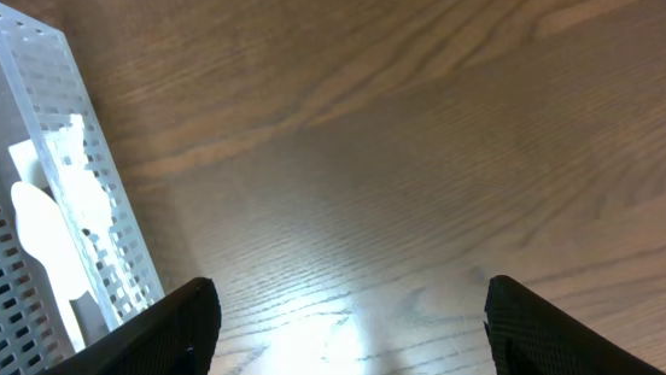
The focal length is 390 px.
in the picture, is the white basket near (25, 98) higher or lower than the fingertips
Higher.
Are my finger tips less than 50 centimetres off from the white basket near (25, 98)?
Yep.
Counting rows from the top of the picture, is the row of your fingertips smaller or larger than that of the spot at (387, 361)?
Smaller.
